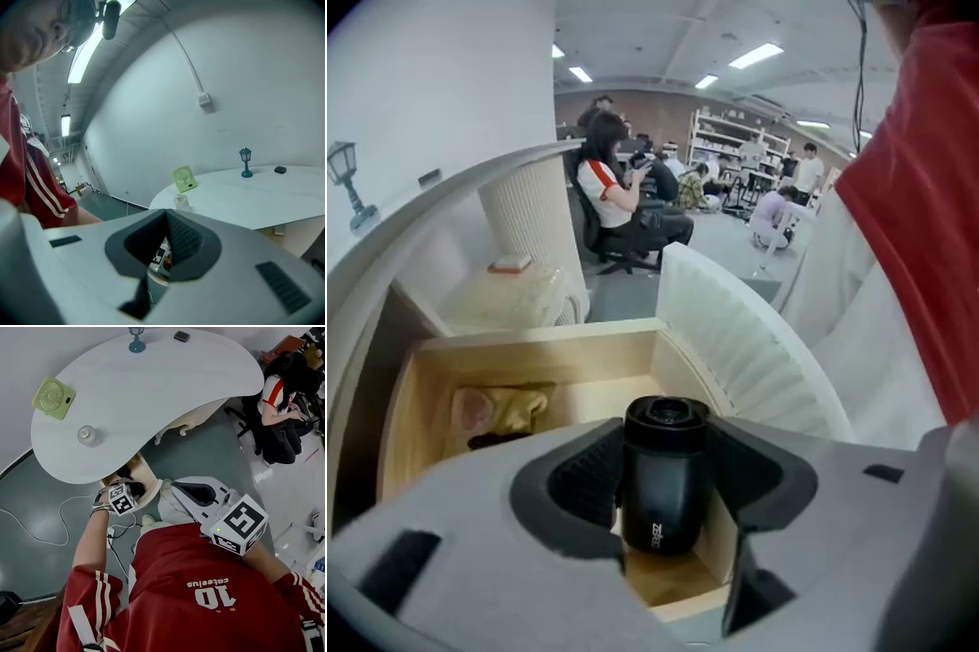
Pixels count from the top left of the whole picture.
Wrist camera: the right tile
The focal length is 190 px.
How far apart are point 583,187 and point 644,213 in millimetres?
399

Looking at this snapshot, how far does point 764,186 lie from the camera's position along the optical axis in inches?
115.42

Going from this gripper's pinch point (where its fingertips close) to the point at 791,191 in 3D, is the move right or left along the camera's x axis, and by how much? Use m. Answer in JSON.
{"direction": "right", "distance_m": 1.661}

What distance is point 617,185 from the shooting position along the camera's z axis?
84.5cm

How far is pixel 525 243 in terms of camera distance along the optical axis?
0.56 metres

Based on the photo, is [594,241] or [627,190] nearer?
[627,190]

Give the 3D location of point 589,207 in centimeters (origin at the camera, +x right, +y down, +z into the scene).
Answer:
(-40.7, -73.3, 105.6)

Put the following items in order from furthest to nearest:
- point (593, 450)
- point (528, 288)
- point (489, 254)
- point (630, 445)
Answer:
point (489, 254)
point (528, 288)
point (630, 445)
point (593, 450)

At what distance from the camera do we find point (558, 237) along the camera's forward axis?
2.062 feet

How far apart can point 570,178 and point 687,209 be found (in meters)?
2.32

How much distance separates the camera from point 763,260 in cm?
187.9

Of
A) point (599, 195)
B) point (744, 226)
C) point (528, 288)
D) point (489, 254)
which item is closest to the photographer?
point (528, 288)

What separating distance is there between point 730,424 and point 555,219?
30.06 inches

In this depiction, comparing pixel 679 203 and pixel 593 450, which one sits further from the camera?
pixel 679 203

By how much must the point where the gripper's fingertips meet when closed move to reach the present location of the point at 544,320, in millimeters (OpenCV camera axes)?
(-314, -67, 383)

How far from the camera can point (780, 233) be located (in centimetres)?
161.1

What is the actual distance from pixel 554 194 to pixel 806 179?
151.50 inches

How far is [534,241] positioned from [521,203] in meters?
0.13

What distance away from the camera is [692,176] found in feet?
7.81

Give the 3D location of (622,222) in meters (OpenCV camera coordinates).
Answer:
(-0.194, -0.659, 1.122)

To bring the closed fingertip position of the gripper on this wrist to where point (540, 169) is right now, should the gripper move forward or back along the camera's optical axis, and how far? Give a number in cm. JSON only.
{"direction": "forward", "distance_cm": 35.6}

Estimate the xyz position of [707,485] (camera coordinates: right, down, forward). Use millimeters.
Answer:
(34, 104, 101)

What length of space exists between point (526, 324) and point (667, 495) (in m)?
0.52

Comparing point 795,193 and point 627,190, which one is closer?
point 627,190

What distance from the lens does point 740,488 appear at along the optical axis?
3.05 inches

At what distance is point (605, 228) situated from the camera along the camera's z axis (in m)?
1.20

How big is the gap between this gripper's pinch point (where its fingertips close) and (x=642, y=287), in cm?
125.9
